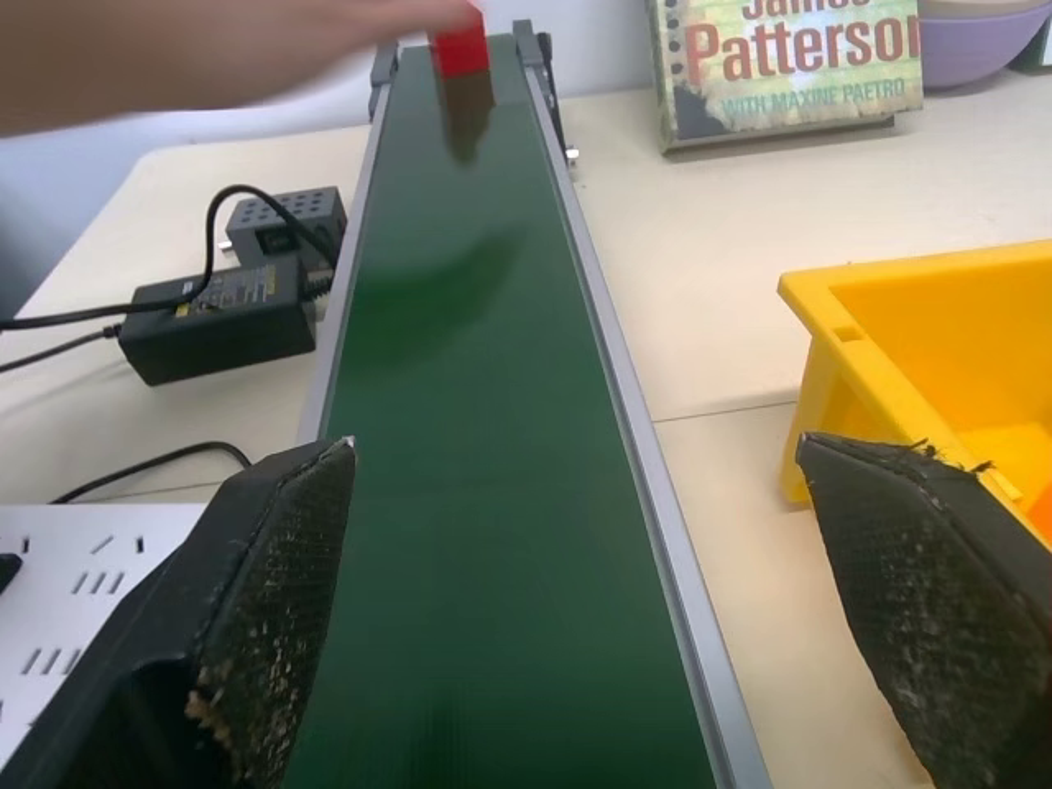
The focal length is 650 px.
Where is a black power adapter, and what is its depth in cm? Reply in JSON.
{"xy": [253, 316], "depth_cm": 32.0}
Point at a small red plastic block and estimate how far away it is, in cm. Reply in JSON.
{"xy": [462, 53], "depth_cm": 44.2}
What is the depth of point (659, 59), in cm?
44.7
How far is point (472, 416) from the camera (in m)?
0.191
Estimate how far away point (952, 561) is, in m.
0.067
